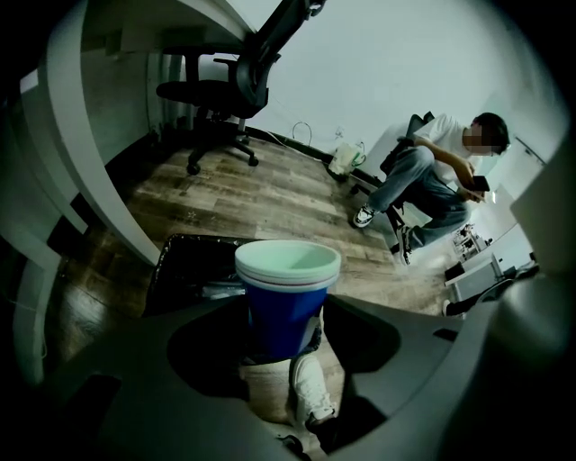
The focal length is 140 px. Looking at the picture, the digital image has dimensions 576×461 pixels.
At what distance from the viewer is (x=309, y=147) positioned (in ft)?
4.10

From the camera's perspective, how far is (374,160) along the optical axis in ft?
4.36

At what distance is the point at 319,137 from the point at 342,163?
362 millimetres

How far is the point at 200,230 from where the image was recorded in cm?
50.3

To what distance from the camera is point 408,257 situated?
30.58 inches

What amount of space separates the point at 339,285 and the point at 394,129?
161.8 centimetres

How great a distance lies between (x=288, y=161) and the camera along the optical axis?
1.08 meters

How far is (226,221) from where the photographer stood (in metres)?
0.57

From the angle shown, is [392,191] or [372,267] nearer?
[392,191]

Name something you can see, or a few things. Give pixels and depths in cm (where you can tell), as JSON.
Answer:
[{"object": "bin", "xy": [184, 271], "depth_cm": 22.9}, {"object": "seated person", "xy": [432, 172]}, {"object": "black office chair", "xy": [220, 91]}]

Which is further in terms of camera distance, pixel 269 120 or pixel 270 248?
pixel 269 120

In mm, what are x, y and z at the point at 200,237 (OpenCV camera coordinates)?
(-151, 13, 209)

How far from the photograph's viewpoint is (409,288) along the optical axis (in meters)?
0.76

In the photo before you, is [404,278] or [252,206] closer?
[252,206]

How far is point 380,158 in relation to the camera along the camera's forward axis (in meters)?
1.29

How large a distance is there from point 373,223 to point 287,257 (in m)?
1.16

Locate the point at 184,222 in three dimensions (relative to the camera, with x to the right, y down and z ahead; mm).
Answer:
(-440, -28, 493)

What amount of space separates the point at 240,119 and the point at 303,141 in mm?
624
